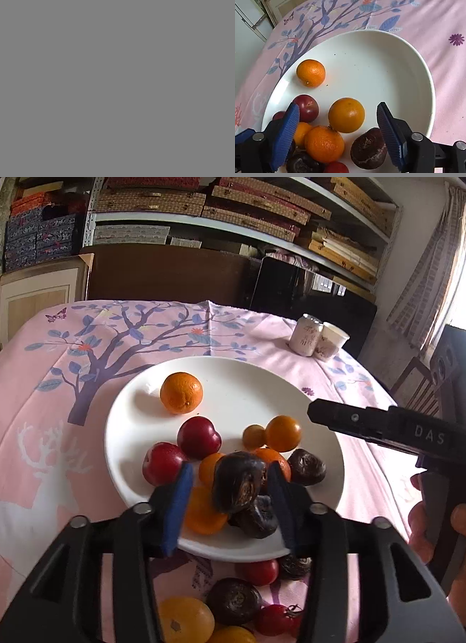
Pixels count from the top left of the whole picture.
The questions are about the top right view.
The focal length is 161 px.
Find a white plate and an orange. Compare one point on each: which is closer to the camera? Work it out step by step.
White plate: pixel (379, 54), depth ≈ 23.0 cm
Orange: pixel (347, 115), depth ≈ 14.6 cm
Depths: 14.6 < 23.0
Closer to the camera: orange
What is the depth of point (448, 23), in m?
0.213
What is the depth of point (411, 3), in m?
0.294
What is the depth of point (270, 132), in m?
0.083
